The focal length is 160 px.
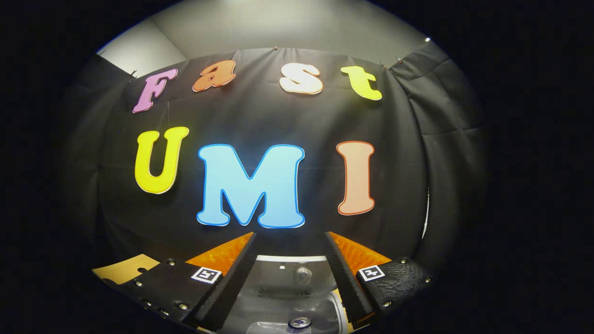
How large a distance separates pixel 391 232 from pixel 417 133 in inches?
19.93

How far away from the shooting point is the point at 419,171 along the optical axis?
49.5cm

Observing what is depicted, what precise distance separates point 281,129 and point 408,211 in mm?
606

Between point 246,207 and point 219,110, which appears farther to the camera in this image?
point 219,110

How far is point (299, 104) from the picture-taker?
19.66 inches

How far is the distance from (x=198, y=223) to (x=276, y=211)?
26.4 cm

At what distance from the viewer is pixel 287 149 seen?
1.488ft

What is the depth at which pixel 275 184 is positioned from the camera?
42.8 cm

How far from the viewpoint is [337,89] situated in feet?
1.76

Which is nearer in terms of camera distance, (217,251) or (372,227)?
(217,251)

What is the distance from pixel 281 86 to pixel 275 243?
2.051ft

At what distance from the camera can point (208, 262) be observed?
74 mm

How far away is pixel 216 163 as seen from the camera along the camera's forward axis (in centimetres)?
41.4

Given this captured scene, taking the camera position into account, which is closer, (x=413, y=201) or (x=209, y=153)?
(x=209, y=153)

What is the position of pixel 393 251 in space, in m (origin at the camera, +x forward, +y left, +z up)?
(0.440, -0.406, -0.394)

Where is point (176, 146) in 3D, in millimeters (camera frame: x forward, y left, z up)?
(401, 421, 85)

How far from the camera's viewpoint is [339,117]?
50.9cm
